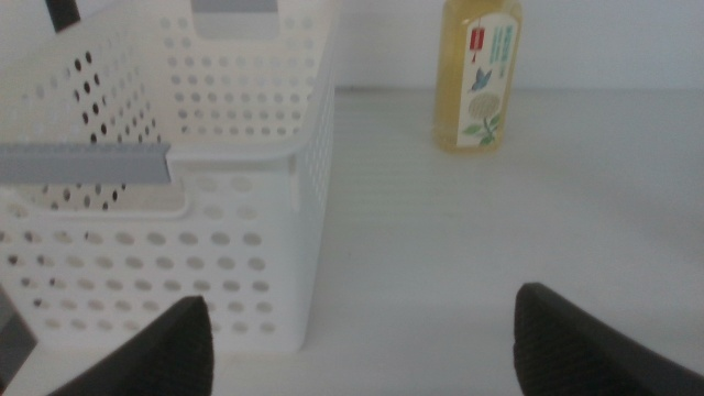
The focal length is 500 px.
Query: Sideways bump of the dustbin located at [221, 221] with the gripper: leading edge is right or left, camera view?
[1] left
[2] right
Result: 1
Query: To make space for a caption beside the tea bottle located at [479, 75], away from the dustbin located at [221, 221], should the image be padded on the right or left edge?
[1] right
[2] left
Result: 1
